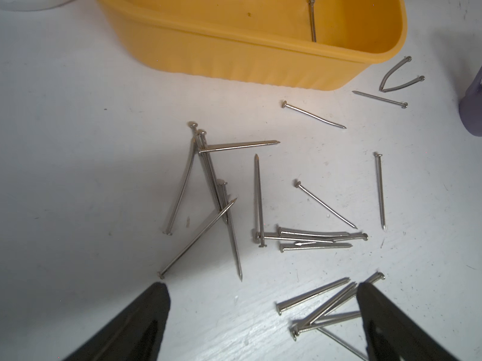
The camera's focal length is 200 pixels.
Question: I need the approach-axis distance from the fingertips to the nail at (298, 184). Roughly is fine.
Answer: 101 mm

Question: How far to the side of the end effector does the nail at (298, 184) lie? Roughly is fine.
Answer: Right: 31 mm

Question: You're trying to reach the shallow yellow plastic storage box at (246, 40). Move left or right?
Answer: Left

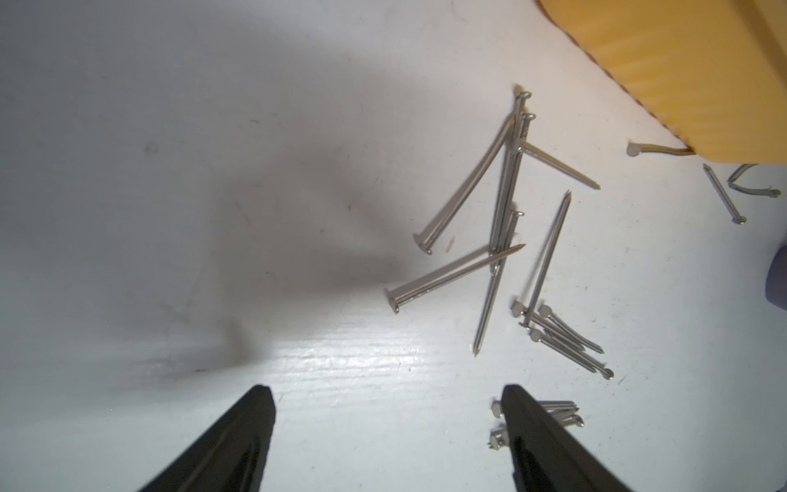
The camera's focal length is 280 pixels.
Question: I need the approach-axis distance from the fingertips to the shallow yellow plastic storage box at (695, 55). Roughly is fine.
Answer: 78 mm

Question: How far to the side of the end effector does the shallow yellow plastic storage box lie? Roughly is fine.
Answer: Right: 133 mm

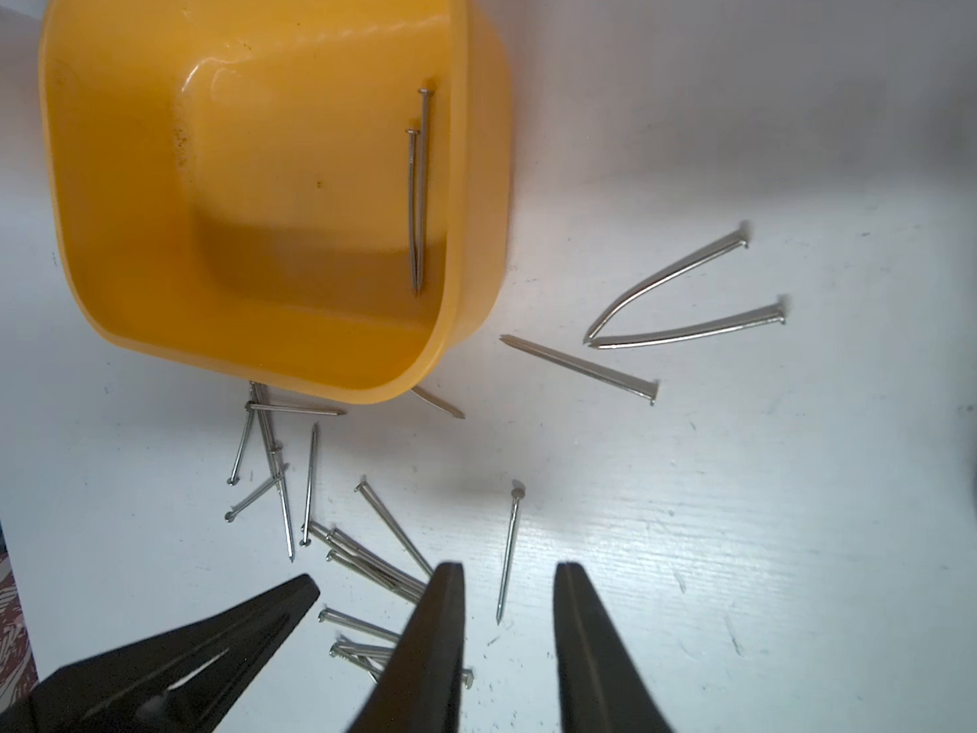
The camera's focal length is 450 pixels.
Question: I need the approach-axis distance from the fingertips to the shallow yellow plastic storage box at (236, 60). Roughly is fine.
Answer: 224 mm

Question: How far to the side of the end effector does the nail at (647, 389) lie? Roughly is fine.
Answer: Right: 60 mm

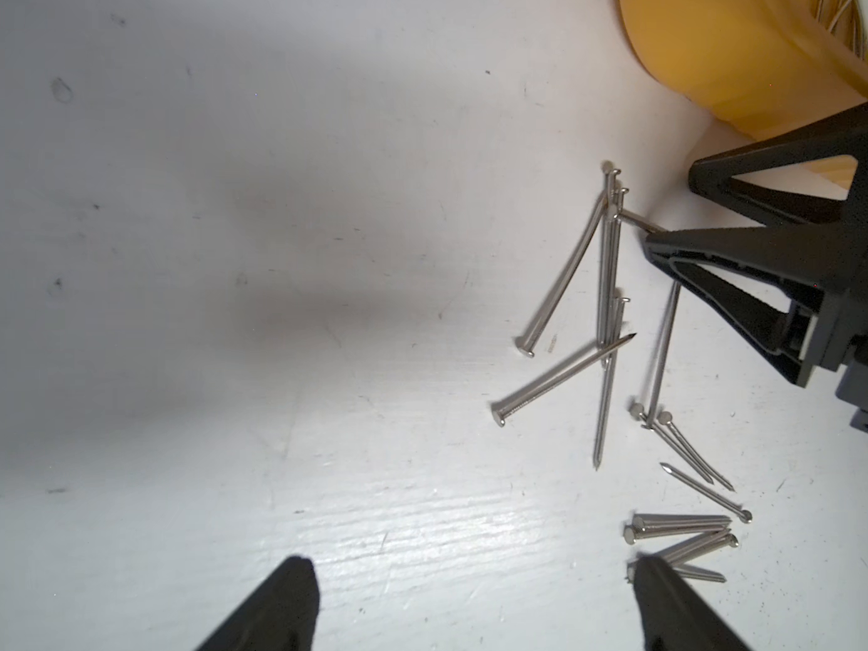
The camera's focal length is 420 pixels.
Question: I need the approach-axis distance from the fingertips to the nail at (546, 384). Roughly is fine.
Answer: 86 mm

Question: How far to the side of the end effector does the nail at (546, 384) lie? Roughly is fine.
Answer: Right: 27 mm

